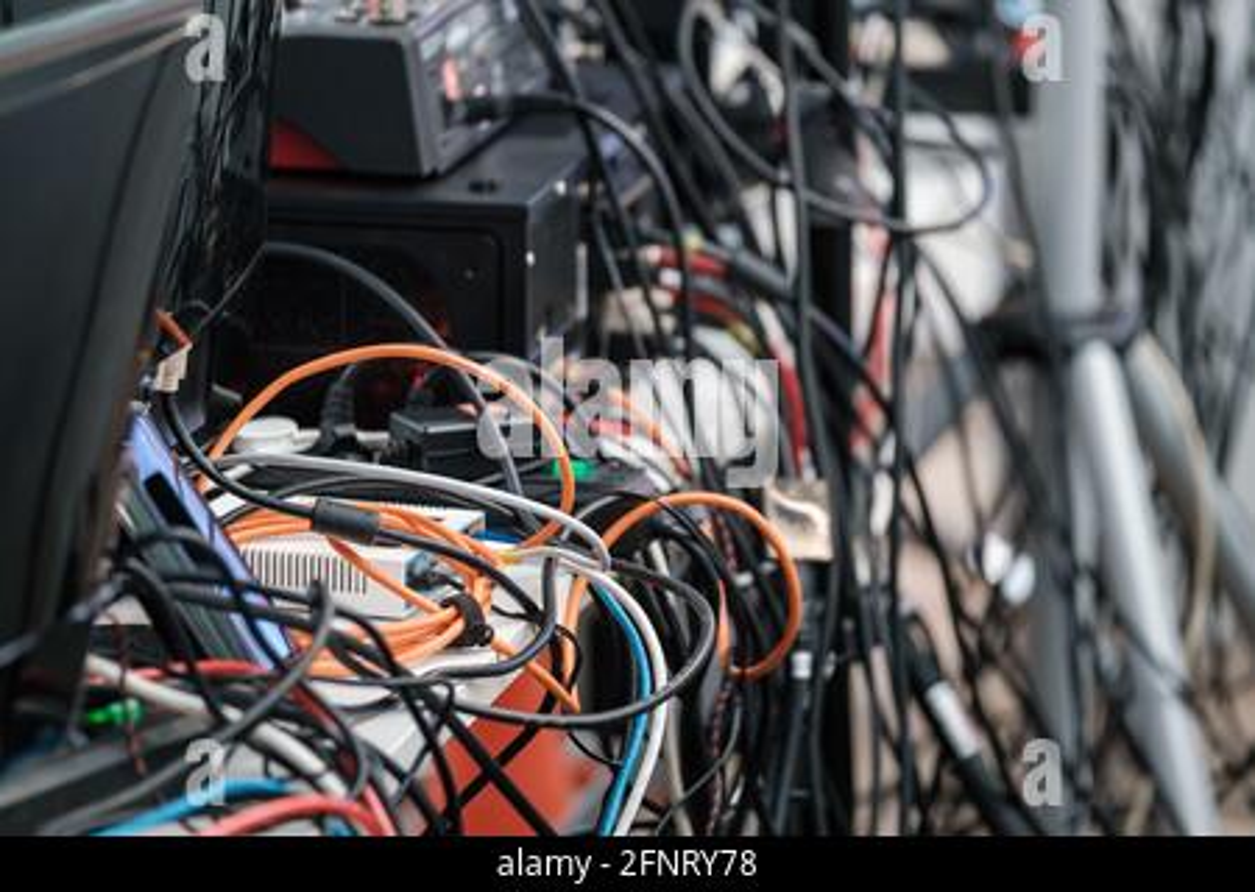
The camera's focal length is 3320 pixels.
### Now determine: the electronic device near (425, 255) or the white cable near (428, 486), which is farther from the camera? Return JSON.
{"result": "electronic device"}

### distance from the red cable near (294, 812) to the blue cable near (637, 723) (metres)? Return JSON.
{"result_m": 0.29}

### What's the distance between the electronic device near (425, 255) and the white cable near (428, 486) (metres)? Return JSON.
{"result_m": 0.38}

